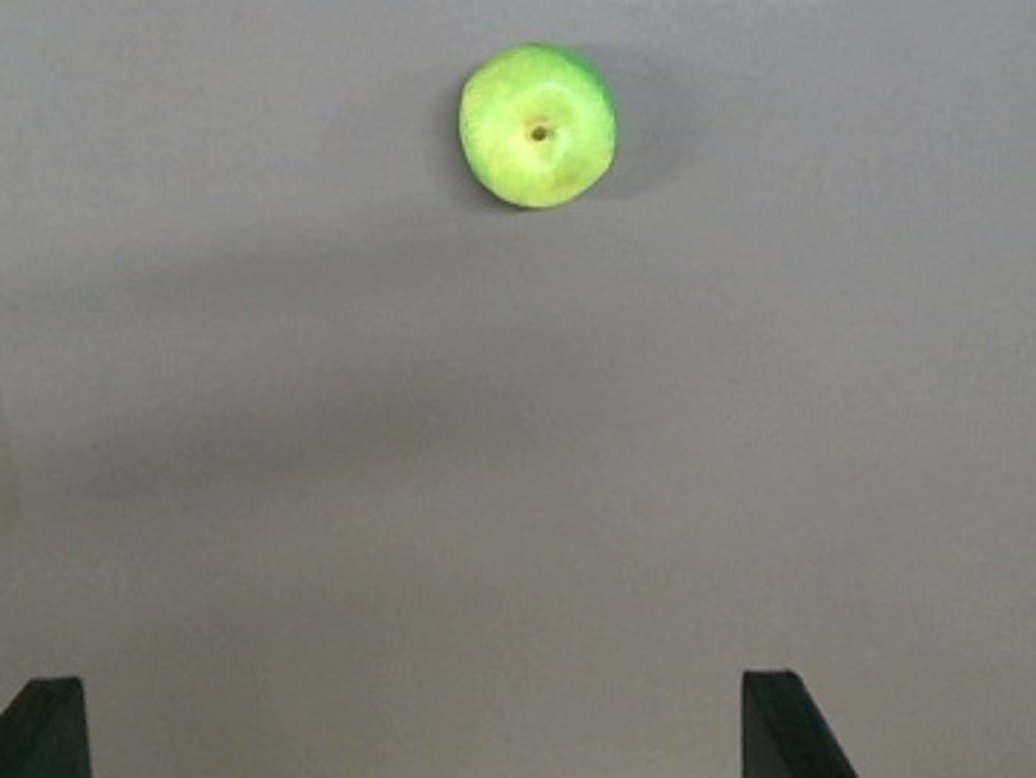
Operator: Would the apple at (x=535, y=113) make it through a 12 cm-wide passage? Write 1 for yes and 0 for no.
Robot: 1
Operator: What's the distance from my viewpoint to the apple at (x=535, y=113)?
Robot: It's about 53.3 cm away.
